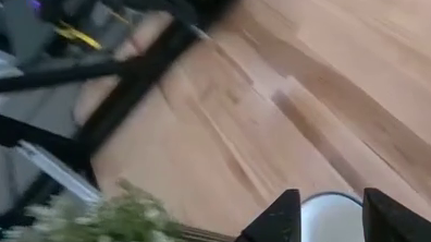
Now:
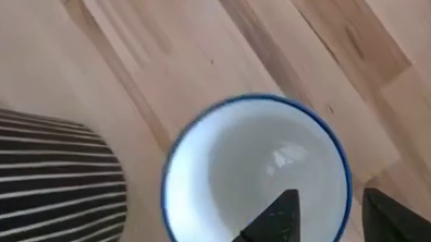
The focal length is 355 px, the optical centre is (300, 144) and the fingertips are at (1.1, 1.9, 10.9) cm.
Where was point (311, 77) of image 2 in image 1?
[377, 183]
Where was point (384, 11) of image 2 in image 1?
[422, 130]
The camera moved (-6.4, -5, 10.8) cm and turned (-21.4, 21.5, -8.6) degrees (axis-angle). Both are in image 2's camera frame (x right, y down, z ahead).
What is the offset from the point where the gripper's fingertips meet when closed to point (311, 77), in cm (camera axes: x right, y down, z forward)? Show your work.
Match in image 1: (377, 183)
Lens distortion: small
Corrected for the turn = (377, 183) rotated by (21.4, -21.5, 8.6) degrees = (245, 48)
Shift in x = 245 - 311 = -66 px
Pixels from centre = 245 - 300 = -55 px
Depth = (focal length · move right - pixels from centre · move ahead) / shift = (355 · (-6.4) - (-55) · 10.8) / (-66) = (-2272 - (-594)) / (-66) = -1678 / (-66) = 25.4 cm
Right of the camera = (x - centre x) · depth / focal length = (311 - 300) · 25.4 / 355 = 0.8 cm
Down from the camera = (y - centre y) · depth / focal length = (77 - 144) · 25.4 / 355 = -4.8 cm
Offset = (right, down, depth) - fingertips = (0.8, -4.8, 25.4) - (1.1, 1.9, 10.9) = (-0.3, -6.7, 14.5) cm
Between the fingers? no
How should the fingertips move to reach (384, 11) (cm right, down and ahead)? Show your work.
Match in image 1: (422, 130)
Lens distortion: small
Corrected for the turn = (422, 130) rotated by (21.4, -21.5, 8.6) degrees = (298, 2)
Shift in x = 298 - 384 = -86 px
Pixels from centre = 298 - 300 = -2 px
Depth = (focal length · move right - pixels from centre · move ahead) / shift = (355 · (-6.4) - (-2) · 10.8) / (-86) = (-2272 - (-21.6)) / (-86) = -2250.4 / (-86) = 26.2 cm
Right of the camera = (x - centre x) · depth / focal length = (384 - 300) · 26.2 / 355 = 6.2 cm
Down from the camera = (y - centre y) · depth / focal length = (11 - 144) · 26.2 / 355 = -9.8 cm
Offset = (right, down, depth) - fingertips = (6.2, -9.8, 26.2) - (1.1, 1.9, 10.9) = (5.1, -11.7, 15.3) cm
Between the fingers? no
